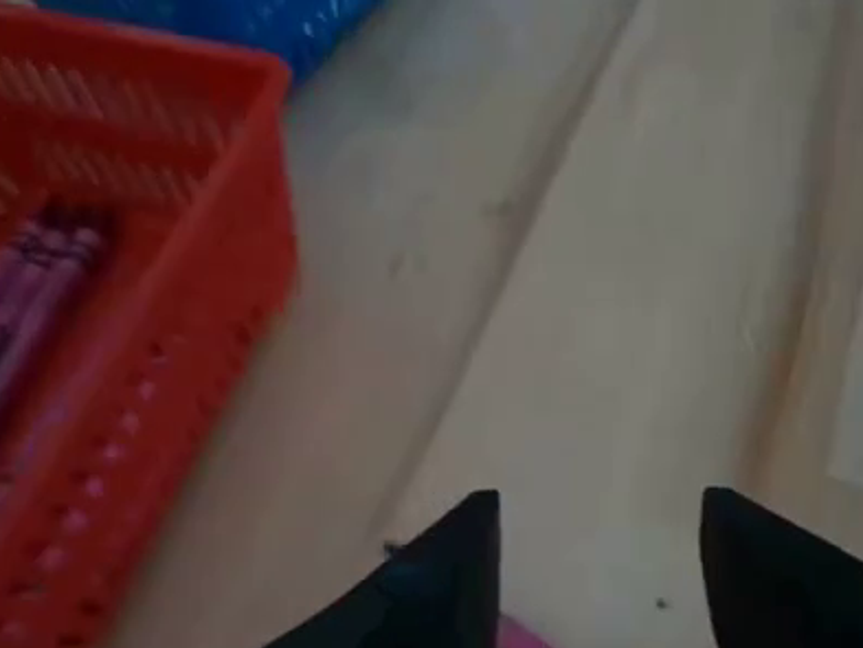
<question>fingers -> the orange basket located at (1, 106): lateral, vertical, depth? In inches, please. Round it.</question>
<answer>6 inches to the left, 2 inches up and 4 inches forward in the hand's frame.</answer>
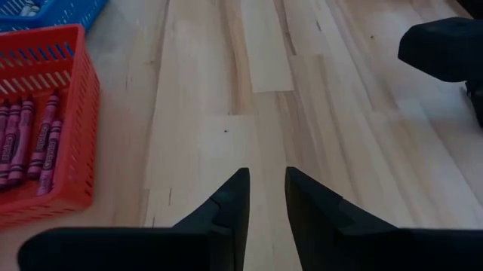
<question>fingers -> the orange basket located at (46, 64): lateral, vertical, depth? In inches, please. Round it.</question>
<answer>7 inches to the left, 2 inches up and 5 inches forward in the hand's frame.</answer>
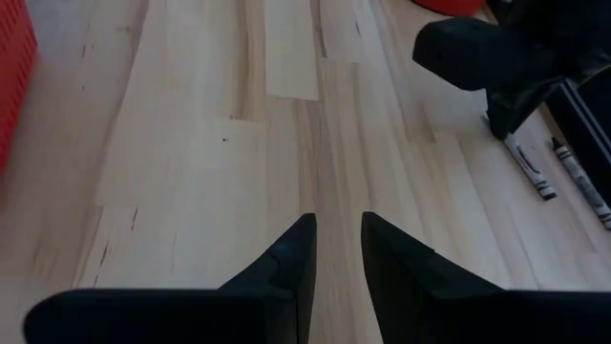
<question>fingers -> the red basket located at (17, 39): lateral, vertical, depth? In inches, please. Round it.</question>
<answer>7 inches to the left, 3 inches up and 4 inches forward in the hand's frame.</answer>
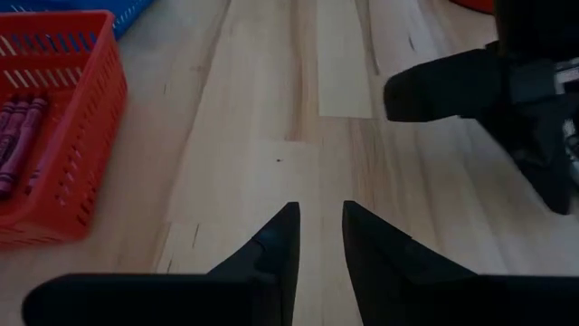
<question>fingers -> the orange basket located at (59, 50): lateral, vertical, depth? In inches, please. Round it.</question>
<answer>7 inches to the left, 2 inches up and 5 inches forward in the hand's frame.</answer>
